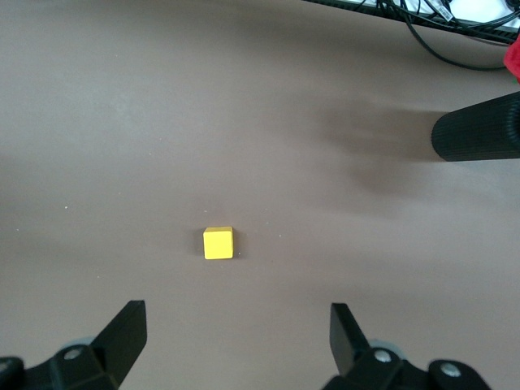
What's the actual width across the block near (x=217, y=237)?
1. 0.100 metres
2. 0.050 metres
2

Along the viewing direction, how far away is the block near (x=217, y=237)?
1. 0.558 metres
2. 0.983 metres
1

